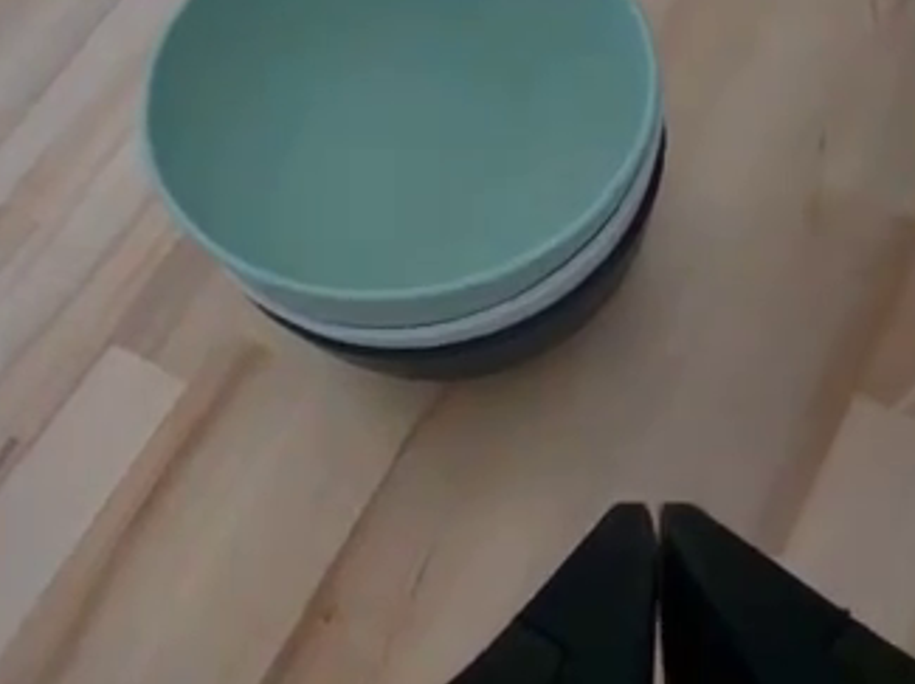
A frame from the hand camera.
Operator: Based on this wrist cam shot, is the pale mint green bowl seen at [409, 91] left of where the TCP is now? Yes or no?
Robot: Yes
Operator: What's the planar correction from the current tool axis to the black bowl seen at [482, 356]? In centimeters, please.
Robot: 4.1cm left, then 2.9cm down
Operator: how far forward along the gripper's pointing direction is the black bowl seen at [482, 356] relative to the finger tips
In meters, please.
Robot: Approximately 0.170m
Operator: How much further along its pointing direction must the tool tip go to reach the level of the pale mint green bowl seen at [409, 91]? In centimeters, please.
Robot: Approximately 23.7cm
